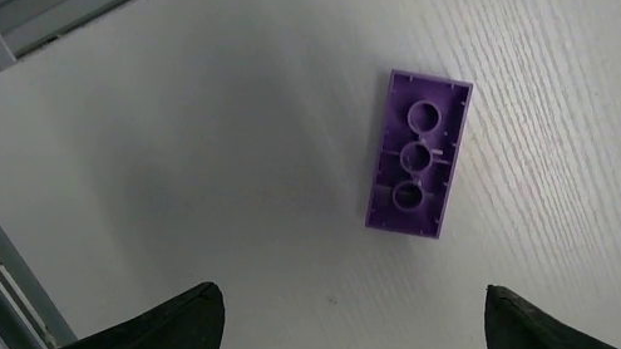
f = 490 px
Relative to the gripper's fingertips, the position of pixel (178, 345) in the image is lower.
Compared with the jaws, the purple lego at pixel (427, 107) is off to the right.
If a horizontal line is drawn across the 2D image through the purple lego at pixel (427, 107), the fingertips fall below it.
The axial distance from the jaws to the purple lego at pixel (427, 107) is 8.1 centimetres.
